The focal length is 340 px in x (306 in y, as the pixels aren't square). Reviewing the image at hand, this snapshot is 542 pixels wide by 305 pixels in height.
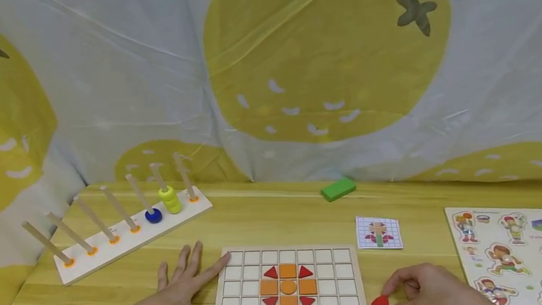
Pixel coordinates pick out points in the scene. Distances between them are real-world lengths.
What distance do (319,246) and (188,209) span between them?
25.4cm

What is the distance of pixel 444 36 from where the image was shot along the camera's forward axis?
1.575 feet

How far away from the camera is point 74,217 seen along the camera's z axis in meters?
0.66

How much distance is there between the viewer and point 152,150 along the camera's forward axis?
636 millimetres

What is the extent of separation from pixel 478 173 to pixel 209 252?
1.593ft

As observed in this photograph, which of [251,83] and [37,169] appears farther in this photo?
[37,169]

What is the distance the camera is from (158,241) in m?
0.58

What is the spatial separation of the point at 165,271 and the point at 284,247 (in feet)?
0.66

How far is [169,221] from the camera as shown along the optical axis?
615 mm

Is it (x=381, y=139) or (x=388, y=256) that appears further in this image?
(x=381, y=139)

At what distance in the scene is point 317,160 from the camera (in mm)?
650

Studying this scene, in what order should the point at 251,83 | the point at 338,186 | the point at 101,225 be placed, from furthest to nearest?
1. the point at 338,186
2. the point at 101,225
3. the point at 251,83

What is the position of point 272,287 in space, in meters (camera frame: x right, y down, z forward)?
(0.002, 0.231, 0.503)

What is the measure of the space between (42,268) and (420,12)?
71.9 centimetres

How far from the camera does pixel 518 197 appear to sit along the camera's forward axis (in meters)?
0.61

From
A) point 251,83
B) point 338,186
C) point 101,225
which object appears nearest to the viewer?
point 251,83

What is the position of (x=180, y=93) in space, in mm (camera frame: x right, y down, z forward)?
(-140, -98, 540)

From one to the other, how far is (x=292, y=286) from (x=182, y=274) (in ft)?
0.58

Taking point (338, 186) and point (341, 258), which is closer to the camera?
point (341, 258)

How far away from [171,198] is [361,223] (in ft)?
1.11

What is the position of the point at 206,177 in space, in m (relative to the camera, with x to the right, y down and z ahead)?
(-0.132, 0.058, 0.693)

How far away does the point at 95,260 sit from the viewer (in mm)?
558

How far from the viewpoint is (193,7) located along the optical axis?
1.514ft
